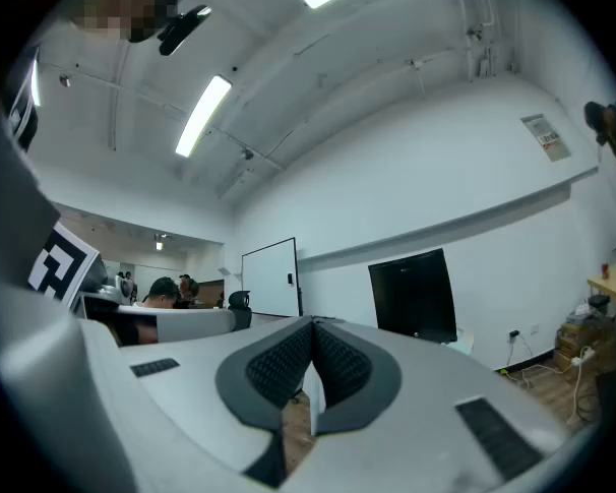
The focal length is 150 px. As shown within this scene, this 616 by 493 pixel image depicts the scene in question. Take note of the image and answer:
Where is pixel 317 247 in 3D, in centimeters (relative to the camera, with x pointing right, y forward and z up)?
(10.8, 171.0, -1.2)

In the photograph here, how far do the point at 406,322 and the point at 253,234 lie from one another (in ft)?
8.33

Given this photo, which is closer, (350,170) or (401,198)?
(401,198)

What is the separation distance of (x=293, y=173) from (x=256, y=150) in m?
0.65

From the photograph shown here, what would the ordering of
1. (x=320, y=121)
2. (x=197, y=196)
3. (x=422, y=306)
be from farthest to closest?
(x=197, y=196)
(x=320, y=121)
(x=422, y=306)

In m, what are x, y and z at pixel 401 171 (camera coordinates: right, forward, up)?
(0.880, 1.218, 0.709)

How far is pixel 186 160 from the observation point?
2108 millimetres

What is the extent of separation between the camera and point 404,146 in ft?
3.96

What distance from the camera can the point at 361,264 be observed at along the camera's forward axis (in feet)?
4.92

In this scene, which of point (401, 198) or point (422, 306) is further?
point (401, 198)

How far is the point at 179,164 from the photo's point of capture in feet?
7.15

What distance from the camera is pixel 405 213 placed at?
117.0 centimetres

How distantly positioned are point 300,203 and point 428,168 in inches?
59.61

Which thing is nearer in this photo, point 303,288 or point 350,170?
point 350,170

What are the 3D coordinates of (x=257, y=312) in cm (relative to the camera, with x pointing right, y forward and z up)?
(-69.4, 198.2, -91.5)

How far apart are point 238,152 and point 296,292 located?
7.727 ft

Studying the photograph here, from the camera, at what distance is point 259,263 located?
2.10 m

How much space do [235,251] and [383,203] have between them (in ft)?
9.38

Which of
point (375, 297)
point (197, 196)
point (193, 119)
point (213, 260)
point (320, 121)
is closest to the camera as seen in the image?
point (375, 297)

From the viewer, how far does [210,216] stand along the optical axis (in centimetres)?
292.7

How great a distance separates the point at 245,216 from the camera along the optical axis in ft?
9.76

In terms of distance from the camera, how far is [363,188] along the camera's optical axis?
1449 millimetres

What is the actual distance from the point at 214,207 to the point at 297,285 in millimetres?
2698
